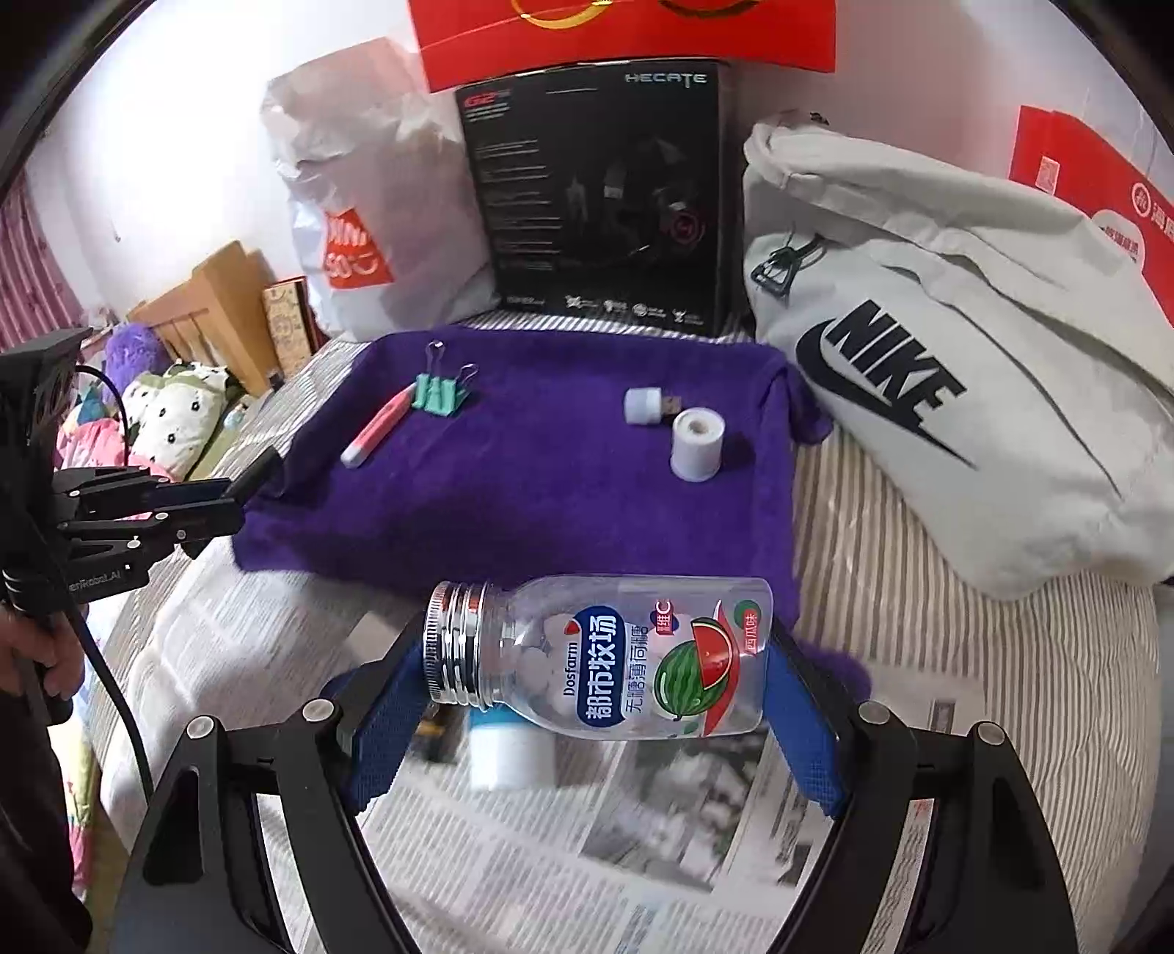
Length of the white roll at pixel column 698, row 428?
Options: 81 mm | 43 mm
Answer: 43 mm
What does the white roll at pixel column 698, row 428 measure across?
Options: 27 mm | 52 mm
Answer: 27 mm
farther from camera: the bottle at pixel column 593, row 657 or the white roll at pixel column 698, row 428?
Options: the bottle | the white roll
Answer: the white roll
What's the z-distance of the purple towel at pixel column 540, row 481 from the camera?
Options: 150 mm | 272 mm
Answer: 272 mm
